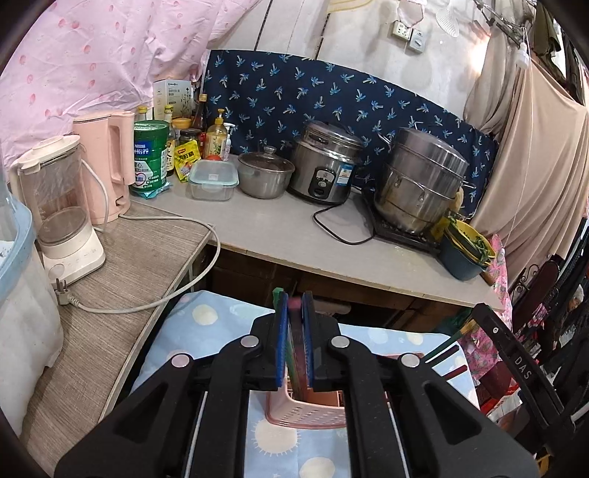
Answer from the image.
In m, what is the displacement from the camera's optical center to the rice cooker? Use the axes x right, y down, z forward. [0.097, -0.254, 0.670]
